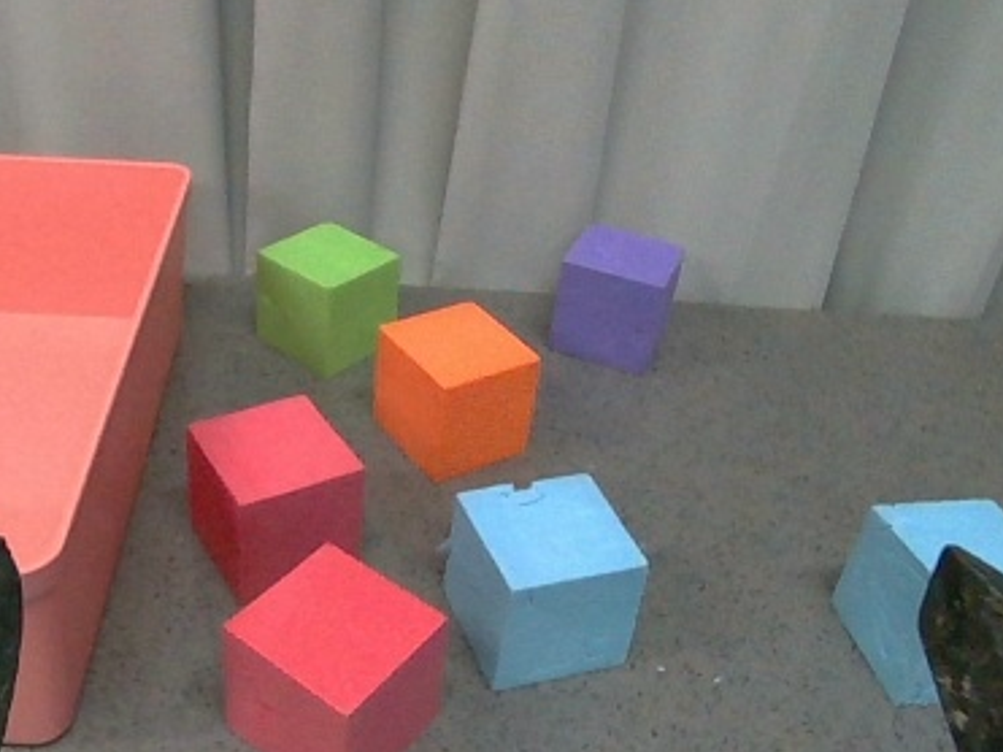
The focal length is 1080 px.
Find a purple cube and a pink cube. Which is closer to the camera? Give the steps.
Purple cube: at (620, 274), depth ≈ 62.5 cm
Pink cube: at (331, 664), depth ≈ 37.7 cm
Compare the depths: 37.7 < 62.5
Closer: pink cube
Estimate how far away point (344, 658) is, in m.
0.38
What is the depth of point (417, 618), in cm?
39.8
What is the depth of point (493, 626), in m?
0.44
